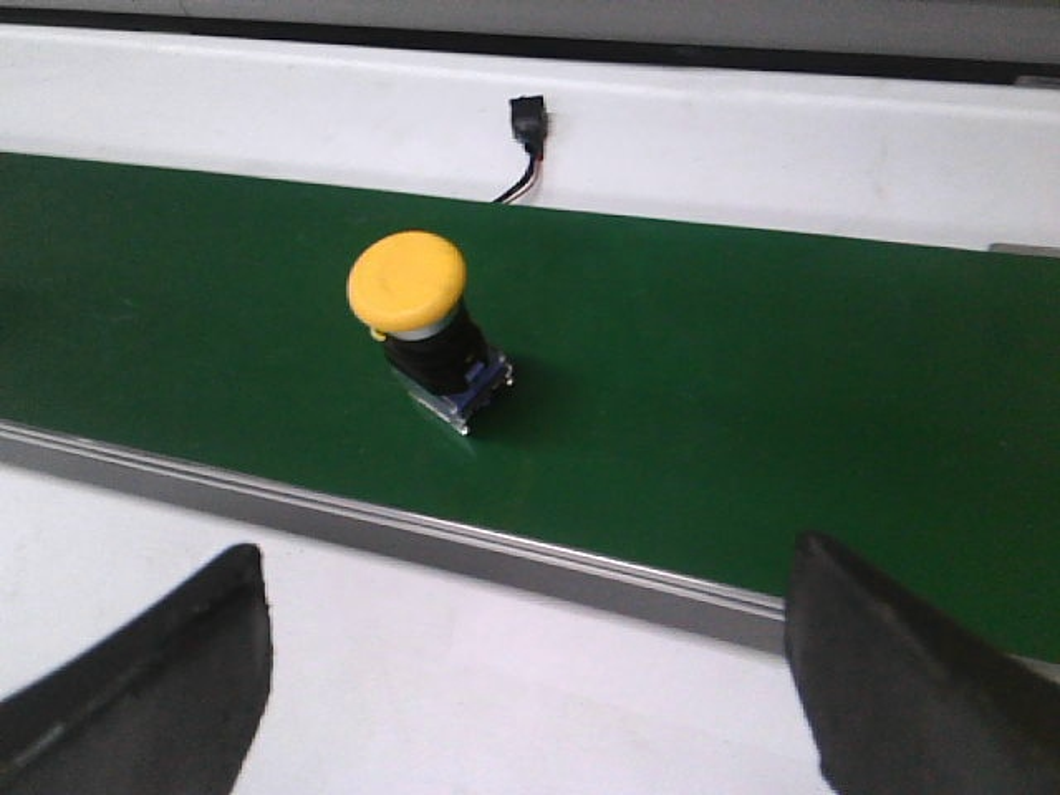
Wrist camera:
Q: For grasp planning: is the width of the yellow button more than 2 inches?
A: No
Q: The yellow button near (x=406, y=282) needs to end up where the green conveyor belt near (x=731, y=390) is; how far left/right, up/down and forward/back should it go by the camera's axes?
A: Right 4.3 inches, down 1.3 inches, forward 2.4 inches
